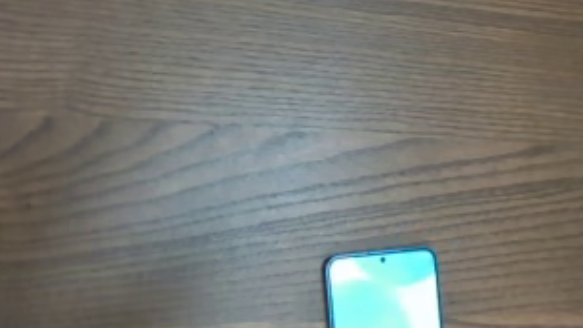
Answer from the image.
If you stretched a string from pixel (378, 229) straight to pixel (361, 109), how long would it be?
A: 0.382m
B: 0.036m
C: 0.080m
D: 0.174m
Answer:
C
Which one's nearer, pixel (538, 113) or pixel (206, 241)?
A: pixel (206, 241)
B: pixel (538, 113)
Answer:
A
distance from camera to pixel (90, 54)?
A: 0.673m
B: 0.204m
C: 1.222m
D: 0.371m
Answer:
D
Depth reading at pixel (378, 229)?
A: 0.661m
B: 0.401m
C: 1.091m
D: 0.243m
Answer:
B
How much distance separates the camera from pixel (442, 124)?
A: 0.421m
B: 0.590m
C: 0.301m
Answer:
A
